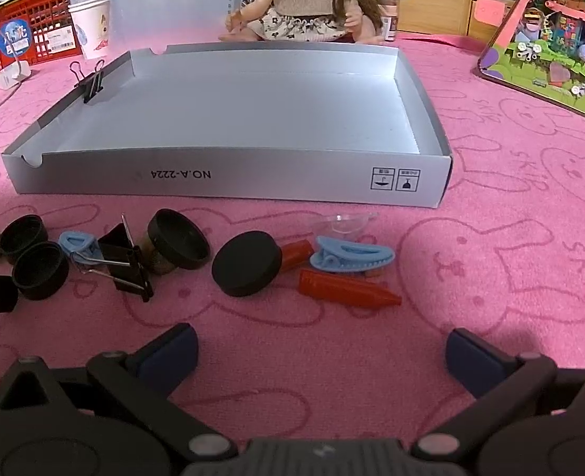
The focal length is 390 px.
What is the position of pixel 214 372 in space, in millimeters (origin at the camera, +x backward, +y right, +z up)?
(-151, -32, -54)

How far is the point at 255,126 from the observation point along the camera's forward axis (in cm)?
29.5

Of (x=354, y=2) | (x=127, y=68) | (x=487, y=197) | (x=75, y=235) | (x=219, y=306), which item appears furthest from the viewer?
(x=354, y=2)

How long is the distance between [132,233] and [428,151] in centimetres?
19.1

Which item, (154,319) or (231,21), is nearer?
(154,319)

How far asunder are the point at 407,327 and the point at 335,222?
0.245 ft

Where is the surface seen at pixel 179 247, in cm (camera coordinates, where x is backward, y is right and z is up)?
(-17.9, -5.3, -0.5)

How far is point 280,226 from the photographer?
0.700ft

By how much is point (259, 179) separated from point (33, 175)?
0.16 m

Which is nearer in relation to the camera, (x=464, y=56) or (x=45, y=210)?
(x=45, y=210)

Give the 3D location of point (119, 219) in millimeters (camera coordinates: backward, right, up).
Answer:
(-220, -104, 11)

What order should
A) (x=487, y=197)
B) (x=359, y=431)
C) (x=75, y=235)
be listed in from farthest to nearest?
(x=487, y=197) → (x=75, y=235) → (x=359, y=431)

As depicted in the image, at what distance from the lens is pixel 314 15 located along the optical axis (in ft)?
1.56

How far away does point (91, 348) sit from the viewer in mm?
157

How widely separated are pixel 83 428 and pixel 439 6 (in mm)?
640

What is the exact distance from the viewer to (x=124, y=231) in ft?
0.55

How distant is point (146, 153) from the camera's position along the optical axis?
21.2 centimetres

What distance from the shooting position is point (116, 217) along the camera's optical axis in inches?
8.74

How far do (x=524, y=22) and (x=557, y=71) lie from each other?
2.70 inches

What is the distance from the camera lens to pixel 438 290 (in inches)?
6.97

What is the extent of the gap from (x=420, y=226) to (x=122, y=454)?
0.19 m

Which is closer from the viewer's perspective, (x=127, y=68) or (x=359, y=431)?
(x=359, y=431)

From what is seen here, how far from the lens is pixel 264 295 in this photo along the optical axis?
179 millimetres
